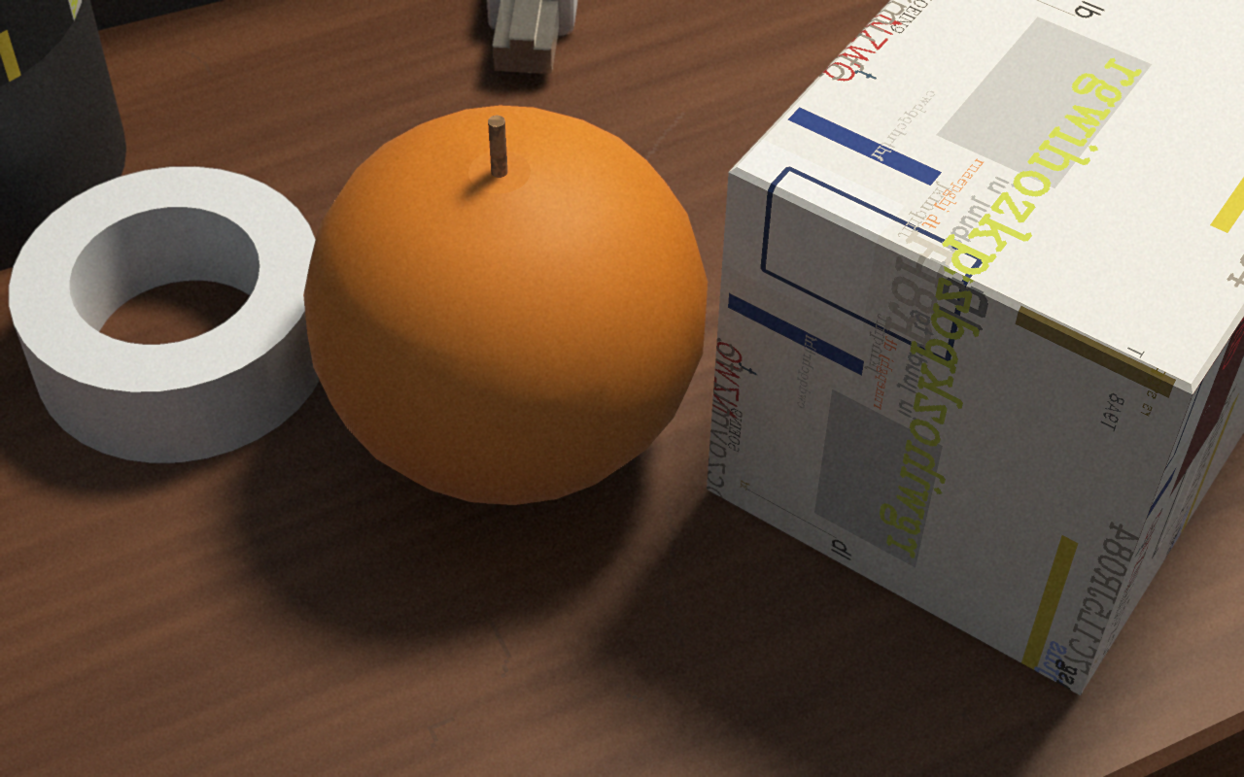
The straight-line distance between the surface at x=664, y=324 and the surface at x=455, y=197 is 3.6 centimeters.
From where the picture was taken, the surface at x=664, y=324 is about 28.9 centimeters away.
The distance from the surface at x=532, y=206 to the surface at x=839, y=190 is 4.8 centimeters.
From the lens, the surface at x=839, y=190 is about 26.1 centimeters away.
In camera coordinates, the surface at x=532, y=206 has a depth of 28.2 centimeters.
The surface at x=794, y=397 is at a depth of 29.0 centimeters.
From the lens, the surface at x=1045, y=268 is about 25.2 centimeters away.
